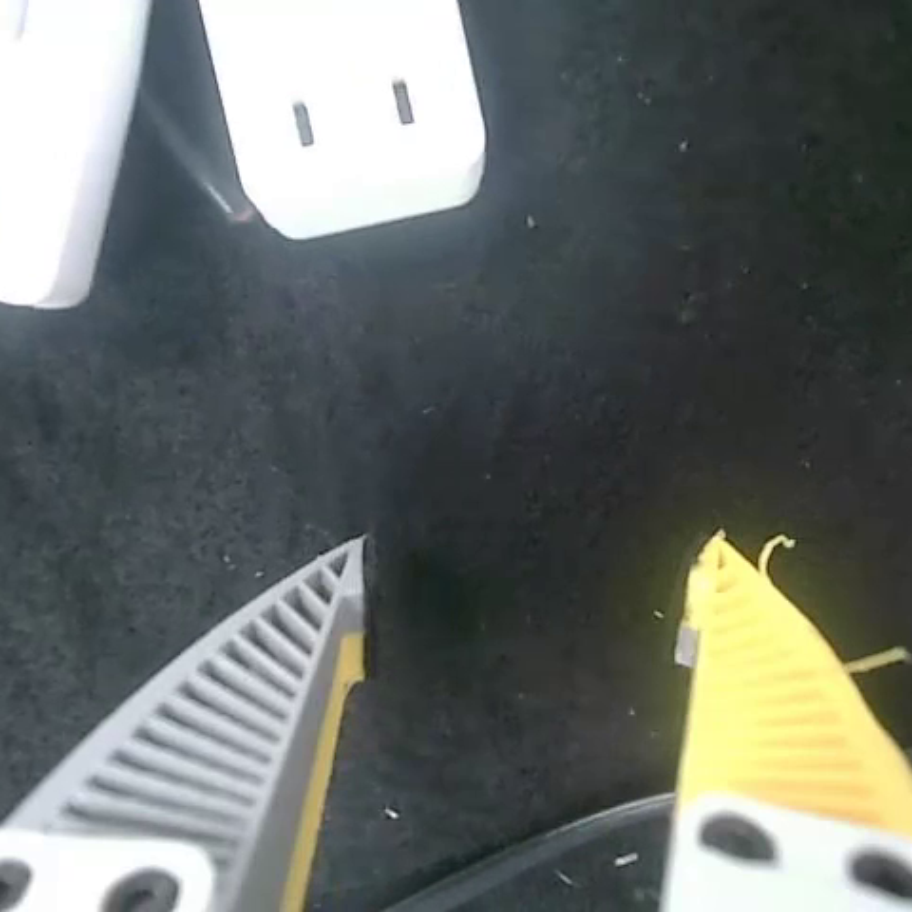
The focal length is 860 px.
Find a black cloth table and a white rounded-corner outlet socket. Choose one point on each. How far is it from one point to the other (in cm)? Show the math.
Black cloth table: pixel (675, 285), depth: about 12.9 cm
White rounded-corner outlet socket: pixel (354, 105), depth: about 10.4 cm
Offset across the image: about 4.8 cm
Depth offset = 12.9 - 10.4 = 2.5 cm
Total distance = sqrt(offset across the image^2 + depth offset^2) = sqrt(4.8^2 + 2.5^2) = 5.4 cm
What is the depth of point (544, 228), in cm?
12.8
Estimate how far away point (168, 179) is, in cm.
12.7
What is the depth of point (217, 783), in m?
0.082
